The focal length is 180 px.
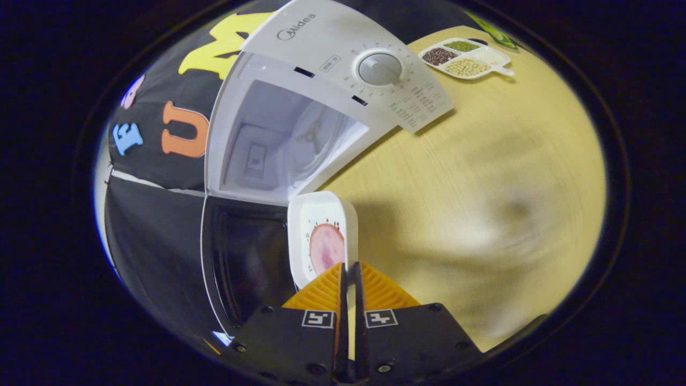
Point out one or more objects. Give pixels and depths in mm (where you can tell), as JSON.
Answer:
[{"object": "door", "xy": [241, 257], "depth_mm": 271}, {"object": "table", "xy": [482, 187], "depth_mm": 137}, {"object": "white dish", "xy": [321, 225]}]

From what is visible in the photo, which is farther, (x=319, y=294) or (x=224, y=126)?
(x=224, y=126)

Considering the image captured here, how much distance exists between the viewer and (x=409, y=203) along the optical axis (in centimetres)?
20.8

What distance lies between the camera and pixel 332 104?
0.178 m

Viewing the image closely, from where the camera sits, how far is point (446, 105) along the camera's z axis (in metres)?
0.140

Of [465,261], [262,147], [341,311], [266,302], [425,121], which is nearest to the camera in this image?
[341,311]

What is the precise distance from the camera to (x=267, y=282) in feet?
0.907

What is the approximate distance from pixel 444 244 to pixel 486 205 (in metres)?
0.068

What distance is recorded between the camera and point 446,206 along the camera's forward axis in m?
0.169

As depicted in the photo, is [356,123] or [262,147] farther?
[262,147]

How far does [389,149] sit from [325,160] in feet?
0.381

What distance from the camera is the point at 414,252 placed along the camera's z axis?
0.619 ft

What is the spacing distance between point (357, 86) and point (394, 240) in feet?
0.677

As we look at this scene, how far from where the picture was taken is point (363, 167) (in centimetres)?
28.6

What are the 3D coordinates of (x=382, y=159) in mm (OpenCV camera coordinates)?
(59, -66, 255)

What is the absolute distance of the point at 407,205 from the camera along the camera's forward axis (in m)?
0.211

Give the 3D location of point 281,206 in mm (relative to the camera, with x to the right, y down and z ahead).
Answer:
(-145, 24, 376)

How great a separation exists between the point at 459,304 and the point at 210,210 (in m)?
0.433
